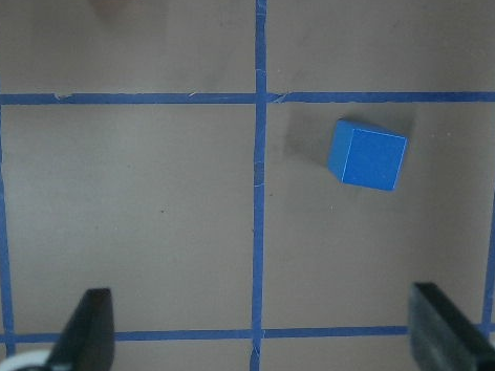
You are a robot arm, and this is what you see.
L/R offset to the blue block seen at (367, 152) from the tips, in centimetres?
11.3 centimetres to the right.
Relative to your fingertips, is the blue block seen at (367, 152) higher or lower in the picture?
Higher.
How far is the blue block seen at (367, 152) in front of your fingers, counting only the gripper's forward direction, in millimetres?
261 millimetres.
